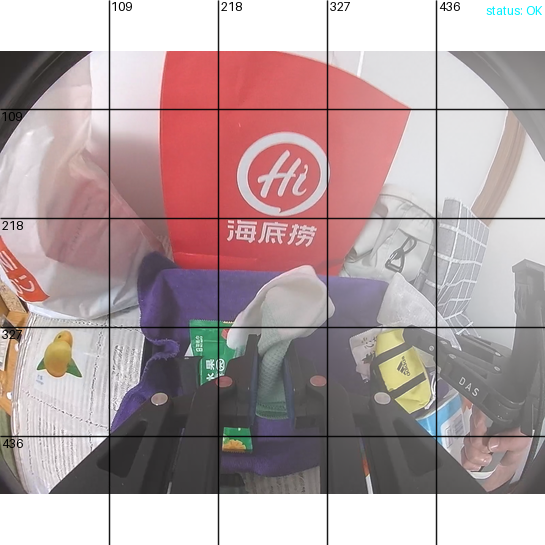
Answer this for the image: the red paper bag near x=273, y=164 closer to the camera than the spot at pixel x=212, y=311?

Yep.

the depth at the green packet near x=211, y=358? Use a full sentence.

The green packet near x=211, y=358 sits 16.7 cm from the camera.

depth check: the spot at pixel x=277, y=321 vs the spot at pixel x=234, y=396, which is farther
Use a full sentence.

Of the spot at pixel x=277, y=321 and the spot at pixel x=234, y=396, the more remote from the camera is the spot at pixel x=277, y=321.

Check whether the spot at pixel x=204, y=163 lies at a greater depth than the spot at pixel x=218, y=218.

Nope.

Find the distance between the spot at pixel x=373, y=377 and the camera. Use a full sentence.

The distance between the camera and the spot at pixel x=373, y=377 comes out to 20.5 cm.

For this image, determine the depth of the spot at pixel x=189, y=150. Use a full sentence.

The spot at pixel x=189, y=150 lies at roughly 13.7 cm from the camera.

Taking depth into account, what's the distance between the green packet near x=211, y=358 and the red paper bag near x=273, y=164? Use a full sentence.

The estimated distance from the red paper bag near x=273, y=164 to the green packet near x=211, y=358 is 17.5 cm.

